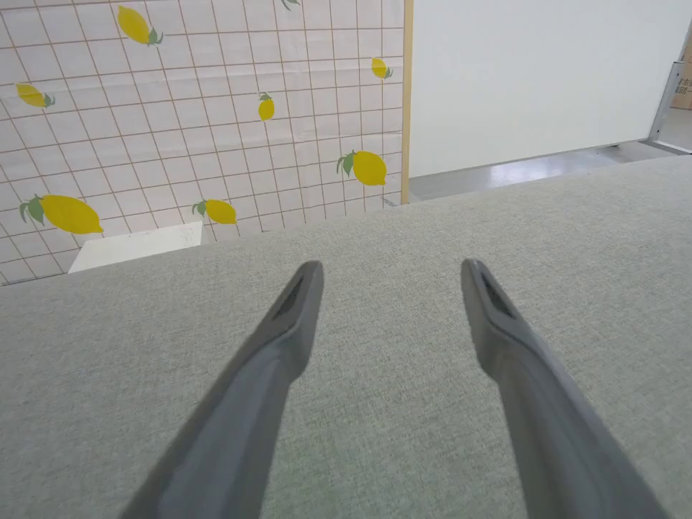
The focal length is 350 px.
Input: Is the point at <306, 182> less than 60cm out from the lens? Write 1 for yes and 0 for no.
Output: 0
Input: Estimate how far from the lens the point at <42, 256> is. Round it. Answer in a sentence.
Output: That's 73cm.
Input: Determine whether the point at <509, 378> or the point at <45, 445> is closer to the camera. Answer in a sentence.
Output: The point at <509, 378> is closer to the camera.
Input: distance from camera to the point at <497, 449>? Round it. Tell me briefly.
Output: Estimated at 14cm.
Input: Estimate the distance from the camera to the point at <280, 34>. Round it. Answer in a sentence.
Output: I'd estimate 63cm.
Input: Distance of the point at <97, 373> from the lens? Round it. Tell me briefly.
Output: Close to 19cm.
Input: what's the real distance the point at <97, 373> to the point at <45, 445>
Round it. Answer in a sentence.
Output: My estimate is 4cm.
